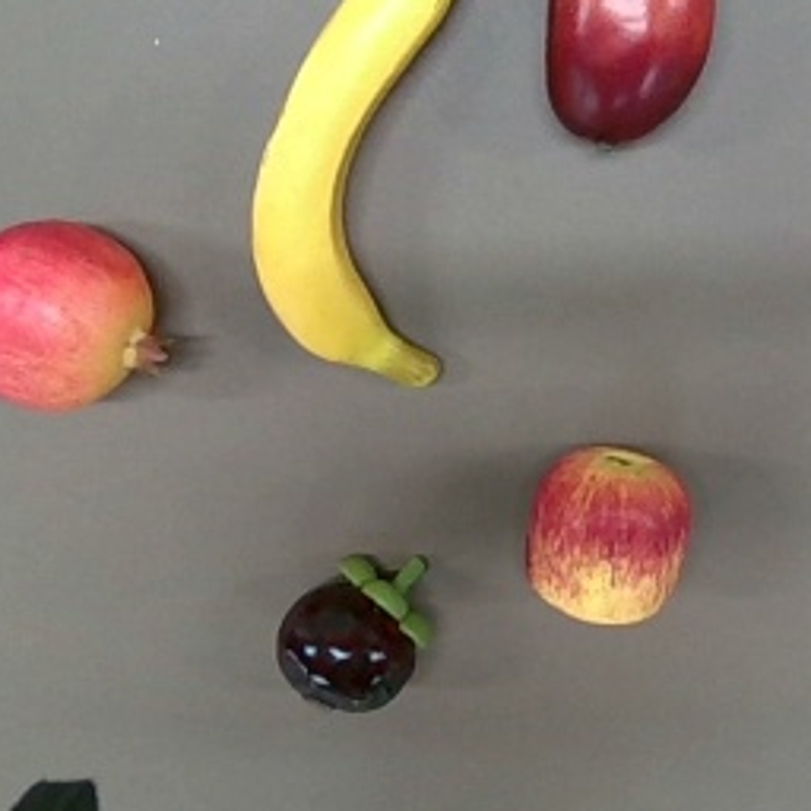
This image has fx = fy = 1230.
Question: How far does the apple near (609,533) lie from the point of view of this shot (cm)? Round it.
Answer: The camera is 50 cm from the apple near (609,533).

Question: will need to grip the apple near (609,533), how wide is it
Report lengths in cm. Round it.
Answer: 7 cm wide.

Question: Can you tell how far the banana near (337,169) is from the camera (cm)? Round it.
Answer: 49 cm.

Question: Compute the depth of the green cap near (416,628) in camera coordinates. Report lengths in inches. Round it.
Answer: 22 in or so.

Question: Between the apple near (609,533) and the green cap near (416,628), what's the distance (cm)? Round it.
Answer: It comes to 11 cm.

